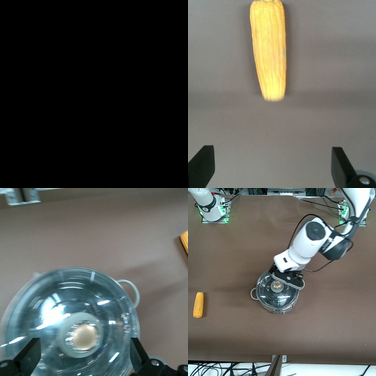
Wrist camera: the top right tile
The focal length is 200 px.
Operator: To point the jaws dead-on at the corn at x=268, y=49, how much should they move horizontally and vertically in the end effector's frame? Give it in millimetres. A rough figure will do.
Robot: Left by 16mm and up by 86mm.
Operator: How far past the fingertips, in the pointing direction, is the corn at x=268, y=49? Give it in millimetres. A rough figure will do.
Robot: 136mm.
